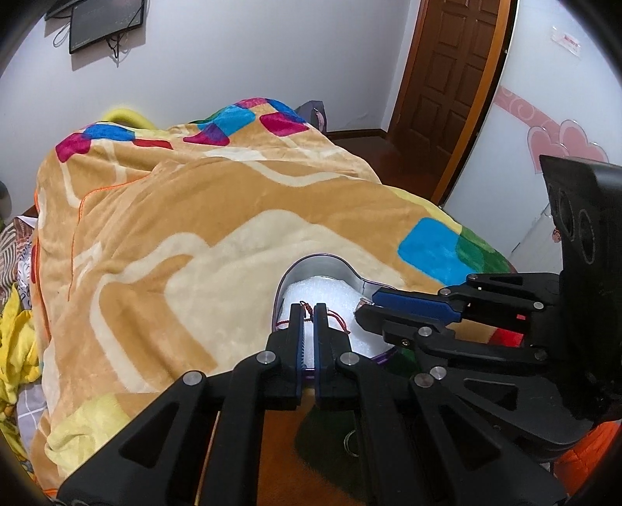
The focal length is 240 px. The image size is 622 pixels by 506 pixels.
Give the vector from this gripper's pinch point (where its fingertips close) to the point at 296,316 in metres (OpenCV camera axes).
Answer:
(-0.007, -0.005, -0.023)

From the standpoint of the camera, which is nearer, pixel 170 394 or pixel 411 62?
pixel 170 394

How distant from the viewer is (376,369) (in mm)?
71

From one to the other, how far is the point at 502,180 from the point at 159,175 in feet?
4.055

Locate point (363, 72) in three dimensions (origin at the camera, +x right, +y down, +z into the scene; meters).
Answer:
(0.399, -1.378, 1.436)

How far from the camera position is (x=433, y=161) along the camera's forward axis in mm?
1673

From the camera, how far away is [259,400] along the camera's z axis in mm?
60

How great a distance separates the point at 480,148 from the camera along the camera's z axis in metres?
0.843

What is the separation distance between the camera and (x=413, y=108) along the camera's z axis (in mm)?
1607

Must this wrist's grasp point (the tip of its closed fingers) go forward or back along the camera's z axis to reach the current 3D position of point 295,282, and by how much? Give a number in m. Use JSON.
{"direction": "forward", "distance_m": 0.057}

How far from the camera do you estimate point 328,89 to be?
1428mm

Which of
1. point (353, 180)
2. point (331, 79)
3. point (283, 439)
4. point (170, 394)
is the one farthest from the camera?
point (331, 79)

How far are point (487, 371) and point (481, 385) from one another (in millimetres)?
16

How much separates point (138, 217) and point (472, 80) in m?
1.940

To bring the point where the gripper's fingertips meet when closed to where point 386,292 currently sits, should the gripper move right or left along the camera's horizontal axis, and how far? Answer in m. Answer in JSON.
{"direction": "right", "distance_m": 0.048}

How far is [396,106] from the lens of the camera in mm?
1738

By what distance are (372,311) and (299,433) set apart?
0.094 meters

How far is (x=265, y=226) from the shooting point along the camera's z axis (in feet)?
0.779

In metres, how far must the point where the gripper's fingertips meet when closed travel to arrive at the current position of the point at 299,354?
0.047

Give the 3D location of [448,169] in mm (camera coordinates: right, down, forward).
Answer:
(692, -410, 1018)

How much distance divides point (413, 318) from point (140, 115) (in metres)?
1.424

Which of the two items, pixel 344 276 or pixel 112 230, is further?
pixel 112 230

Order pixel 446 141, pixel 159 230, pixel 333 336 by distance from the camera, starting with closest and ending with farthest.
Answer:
1. pixel 333 336
2. pixel 159 230
3. pixel 446 141

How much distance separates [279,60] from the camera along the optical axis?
1084 millimetres

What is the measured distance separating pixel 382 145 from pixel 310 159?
1.723m

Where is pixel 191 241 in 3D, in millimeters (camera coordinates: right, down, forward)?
(-116, -9, 210)

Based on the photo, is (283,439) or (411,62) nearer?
(283,439)
